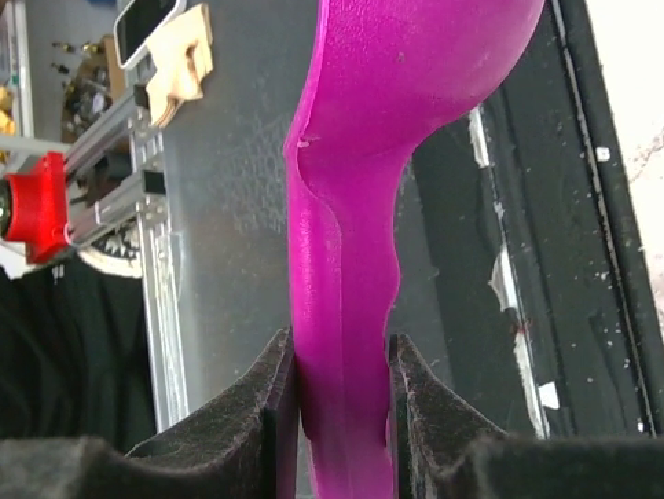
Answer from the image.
In camera coordinates, the spot at 94,362 has a depth of 91.8 cm.
Depth comparison of the spot at 352,399 and the spot at 565,18: the farther is the spot at 565,18.
Measured from the camera, the farther of the spot at 135,391 and the spot at 421,316 is the spot at 135,391.
The distance from the camera to the spot at 436,341 is 38.9 cm.
